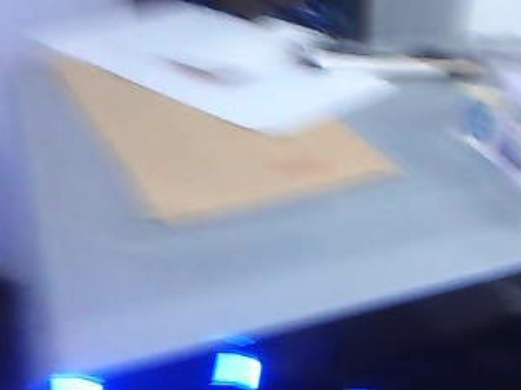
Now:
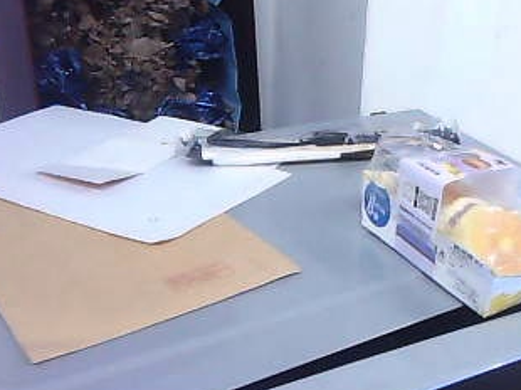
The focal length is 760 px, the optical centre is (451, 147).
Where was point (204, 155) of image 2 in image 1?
[317, 61]
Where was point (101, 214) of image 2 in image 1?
[223, 105]
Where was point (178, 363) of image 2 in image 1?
[289, 239]
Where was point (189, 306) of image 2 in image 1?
[299, 192]
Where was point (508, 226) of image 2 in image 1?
out of view
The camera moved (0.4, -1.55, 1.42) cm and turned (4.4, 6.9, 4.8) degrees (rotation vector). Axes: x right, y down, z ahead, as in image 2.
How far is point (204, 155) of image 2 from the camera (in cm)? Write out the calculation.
Match in image 1: (317, 61)
Lens distortion: small
With the camera's turn undone = (317, 61) rotated by (-4.4, -6.9, -4.8) degrees = (217, 134)
Shift in y = 134 - 155 = -21 px
Pixels from centre = 134 - 147 = -13 px
Depth = (focal length * move down - pixels from centre * move ahead) / shift = (760 * (-1.55) - (-13) * 1.42) / (-21) = (-1178 - (-18.46)) / (-21) = -1159.54 / (-21) = 55.2 cm
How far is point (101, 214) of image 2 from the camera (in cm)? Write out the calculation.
Match in image 1: (223, 105)
Lens distortion: small
With the camera's turn undone = (223, 105) rotated by (-4.4, -6.9, -4.8) degrees = (119, 187)
Shift in y = 187 - 214 = -27 px
Pixels from centre = 187 - 147 = 40 px
Depth = (focal length * move down - pixels from centre * move ahead) / shift = (760 * (-1.55) - 40 * 1.42) / (-27) = (-1178 - 56.8) / (-27) = -1234.8 / (-27) = 45.7 cm
